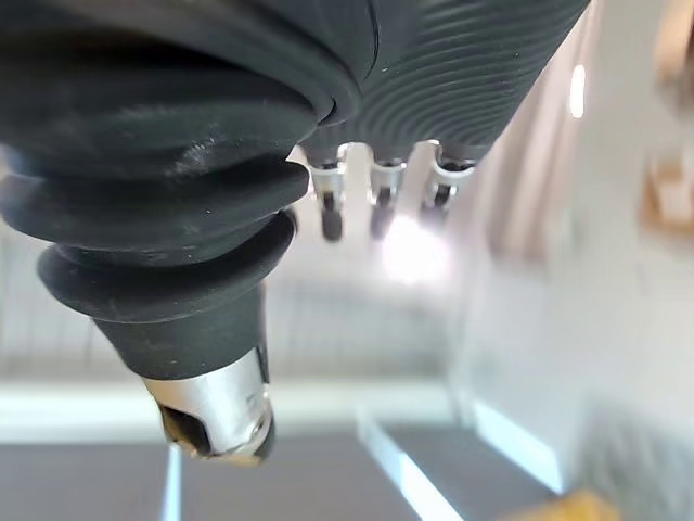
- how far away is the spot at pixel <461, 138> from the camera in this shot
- about 11.3 cm
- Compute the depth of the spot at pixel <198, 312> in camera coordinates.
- about 7.0 cm
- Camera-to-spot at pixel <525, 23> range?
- about 7.2 cm
